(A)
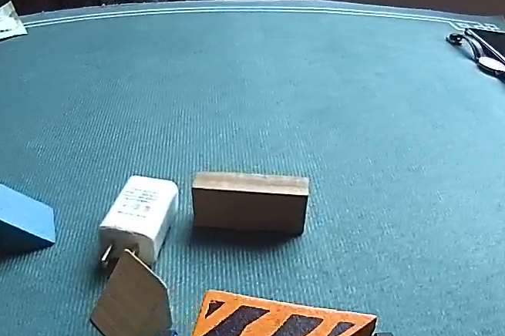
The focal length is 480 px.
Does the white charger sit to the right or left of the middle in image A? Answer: left
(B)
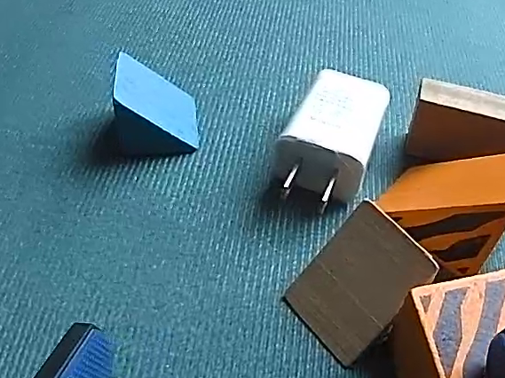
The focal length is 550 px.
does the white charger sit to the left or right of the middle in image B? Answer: right
